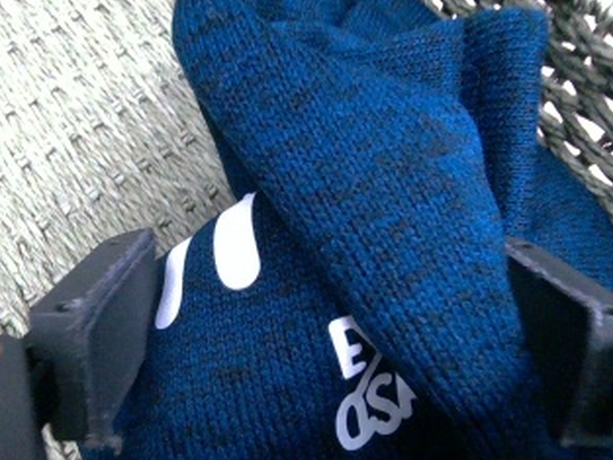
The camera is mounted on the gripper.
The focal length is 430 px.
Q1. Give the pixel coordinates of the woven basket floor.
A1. x=6, y=141

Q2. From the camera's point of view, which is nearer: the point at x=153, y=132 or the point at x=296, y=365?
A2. The point at x=296, y=365.

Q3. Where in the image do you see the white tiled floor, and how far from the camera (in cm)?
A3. Can't see any white tiled floor.

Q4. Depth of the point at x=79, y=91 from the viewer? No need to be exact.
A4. About 17 centimeters.

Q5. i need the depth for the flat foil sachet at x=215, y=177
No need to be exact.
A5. Not visible.

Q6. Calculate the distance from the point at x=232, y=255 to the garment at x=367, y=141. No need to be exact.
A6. About 4 centimeters.

